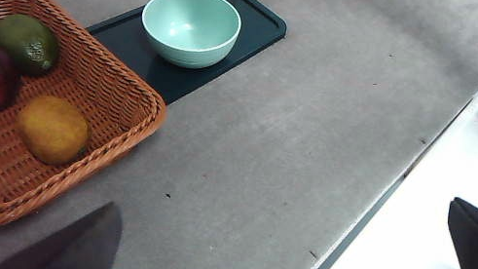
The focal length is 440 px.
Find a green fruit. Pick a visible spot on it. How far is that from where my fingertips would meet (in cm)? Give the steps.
Where the fingertips would meet: pixel (290, 212), depth ≈ 12.3 cm
Green fruit: pixel (26, 44), depth ≈ 47.7 cm
Forward = object depth − fingertip depth = 47.7 − 12.3 = 35.4 cm
Right of the fingertips ≈ -28.0 cm
Down from the fingertips ≈ -9.6 cm
Distance = √(forward² + right² + down²) = √(35.4² + (-28.0)² + (-9.6)²) = 46.1 cm
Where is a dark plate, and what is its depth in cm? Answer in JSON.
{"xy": [251, 32], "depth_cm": 64.6}
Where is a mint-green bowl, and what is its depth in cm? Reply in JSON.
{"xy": [190, 26], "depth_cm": 60.8}
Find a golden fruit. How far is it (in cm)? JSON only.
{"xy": [54, 129], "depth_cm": 42.0}
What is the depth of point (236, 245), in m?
0.434
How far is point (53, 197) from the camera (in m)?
0.388
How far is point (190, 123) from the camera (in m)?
0.521
